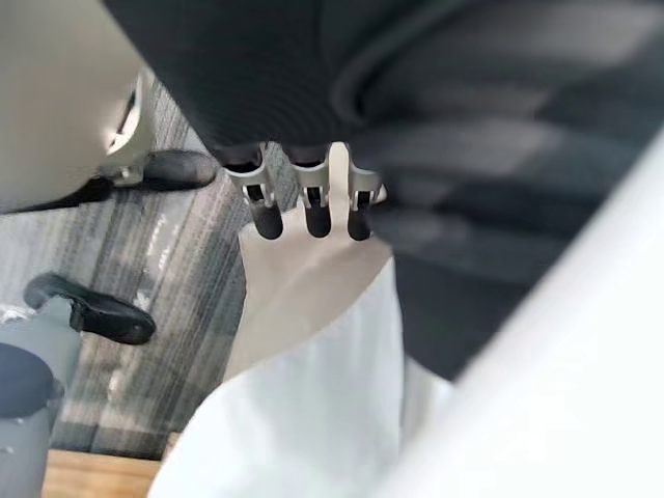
(1) Could you tell me how far apart the surface at (472, 446) and the surface at (445, 197) really are (mm)? Leave out the unit.
Solution: 64
(2) How far into the scene is the surface at (537, 387), counting from the camera (mm)? Leave out the unit.
Solution: 72
(3) the depth at the surface at (445, 197) (mm)? Leave out the unit.
Solution: 64
(4) How far is the surface at (88, 392) from me, looking through this camera (mm)? Leave out the unit.
Solution: 600
(5) How far is the surface at (413, 261) from where the picture was taken (mm)? Leave out the unit.
Solution: 74
